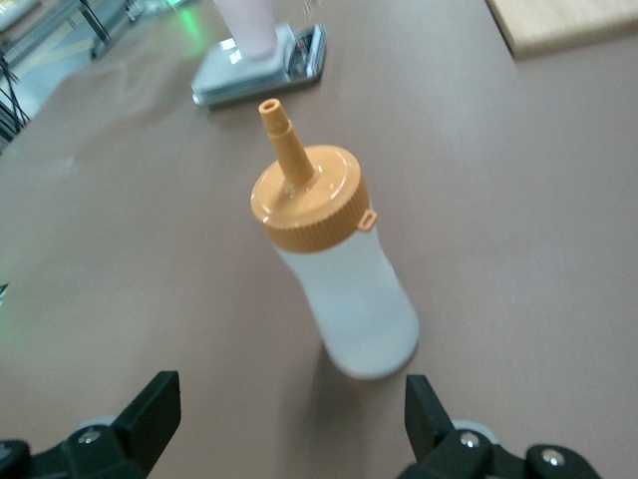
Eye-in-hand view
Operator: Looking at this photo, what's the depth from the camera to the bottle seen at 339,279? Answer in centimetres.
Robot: 18.9
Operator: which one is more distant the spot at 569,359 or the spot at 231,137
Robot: spot at 231,137
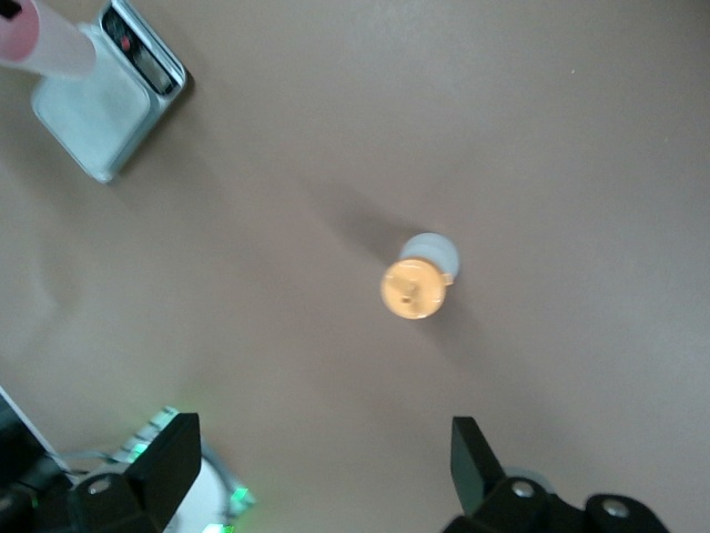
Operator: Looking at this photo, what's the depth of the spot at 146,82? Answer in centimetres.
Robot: 54.5
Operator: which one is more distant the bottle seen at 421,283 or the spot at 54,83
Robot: spot at 54,83
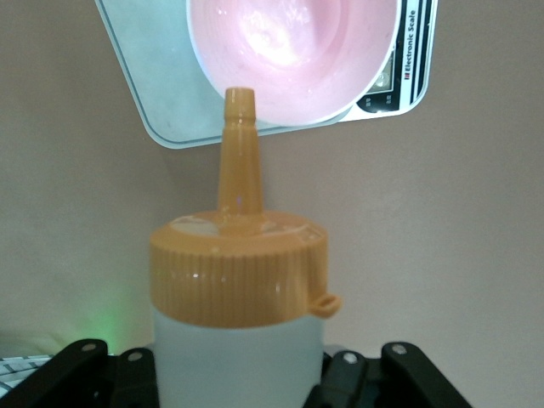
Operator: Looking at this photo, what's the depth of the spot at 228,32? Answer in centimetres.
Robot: 18.9
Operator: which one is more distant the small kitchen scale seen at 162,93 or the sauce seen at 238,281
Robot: small kitchen scale
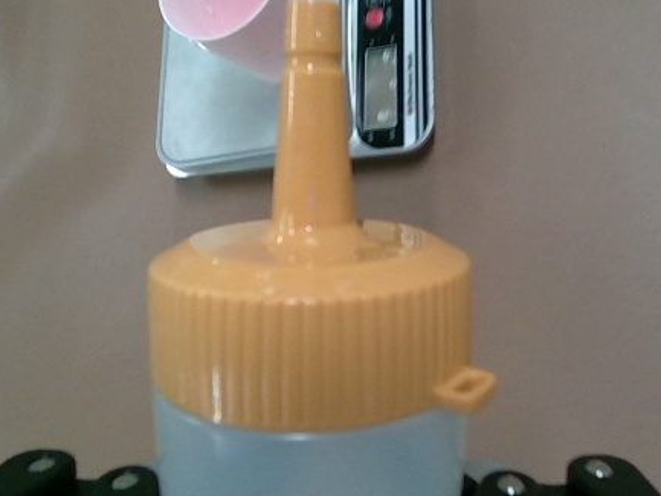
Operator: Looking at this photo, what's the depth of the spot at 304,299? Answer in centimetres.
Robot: 7.6
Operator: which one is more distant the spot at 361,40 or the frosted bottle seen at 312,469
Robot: spot at 361,40
